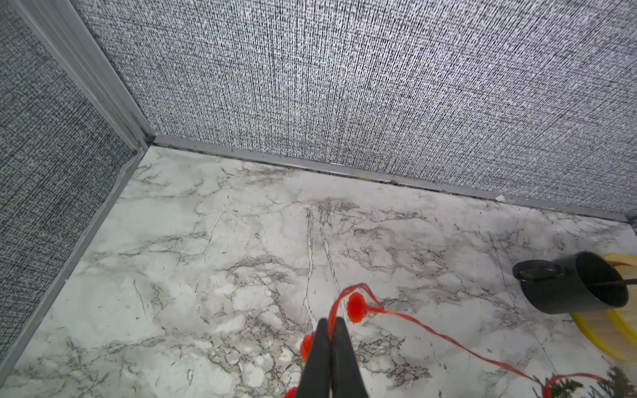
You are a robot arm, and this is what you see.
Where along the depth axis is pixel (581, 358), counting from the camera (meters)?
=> 0.367 meters
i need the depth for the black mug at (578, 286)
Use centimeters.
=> 33.1 centimeters
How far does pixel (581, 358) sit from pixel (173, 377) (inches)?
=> 24.7 inches
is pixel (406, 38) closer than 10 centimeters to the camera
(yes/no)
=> no
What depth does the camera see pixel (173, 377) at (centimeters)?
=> 28.5 centimeters
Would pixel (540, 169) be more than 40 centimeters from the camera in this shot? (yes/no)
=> yes
